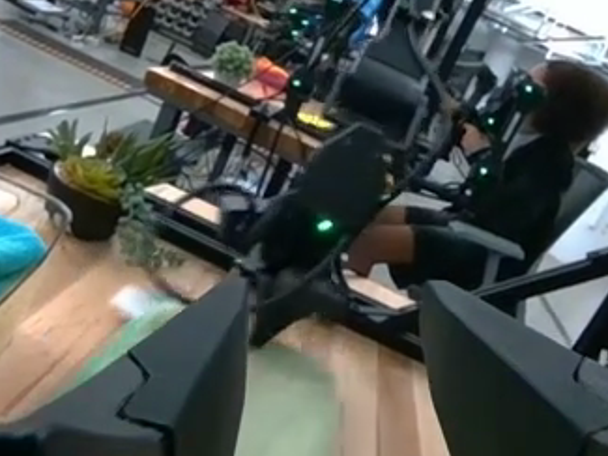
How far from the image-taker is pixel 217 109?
1753 millimetres

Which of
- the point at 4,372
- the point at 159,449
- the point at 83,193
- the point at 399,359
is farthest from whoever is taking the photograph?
the point at 399,359

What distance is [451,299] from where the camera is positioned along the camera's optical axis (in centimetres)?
9.5

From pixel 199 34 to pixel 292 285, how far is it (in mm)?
5161

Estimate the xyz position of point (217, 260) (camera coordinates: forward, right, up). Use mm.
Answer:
(744, -106, -39)

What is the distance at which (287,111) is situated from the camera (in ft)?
6.088

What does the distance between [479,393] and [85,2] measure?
20.013 feet

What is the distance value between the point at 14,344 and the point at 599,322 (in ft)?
2.005

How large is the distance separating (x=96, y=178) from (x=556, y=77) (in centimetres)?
146.8

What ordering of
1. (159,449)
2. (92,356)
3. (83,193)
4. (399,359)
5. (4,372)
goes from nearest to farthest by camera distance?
1. (159,449)
2. (4,372)
3. (92,356)
4. (83,193)
5. (399,359)

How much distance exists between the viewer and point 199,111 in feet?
5.757

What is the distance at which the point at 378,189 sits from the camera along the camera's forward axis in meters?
0.484

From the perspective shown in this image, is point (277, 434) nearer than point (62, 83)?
Yes

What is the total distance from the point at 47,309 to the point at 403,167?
1.063 ft

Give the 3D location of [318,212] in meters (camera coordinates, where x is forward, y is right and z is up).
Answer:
(0.512, 0.012, 0.014)

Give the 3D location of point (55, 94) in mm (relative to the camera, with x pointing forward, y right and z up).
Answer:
(4130, -1731, 933)

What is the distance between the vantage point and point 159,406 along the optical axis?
0.063 meters

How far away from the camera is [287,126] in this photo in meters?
1.793

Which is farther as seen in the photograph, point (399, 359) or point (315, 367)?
point (399, 359)

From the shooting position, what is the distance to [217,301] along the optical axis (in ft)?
0.309

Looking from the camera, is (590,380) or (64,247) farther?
(64,247)

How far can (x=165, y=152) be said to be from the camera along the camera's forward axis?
2.300 ft

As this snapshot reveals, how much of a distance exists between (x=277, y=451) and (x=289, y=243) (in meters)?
0.172
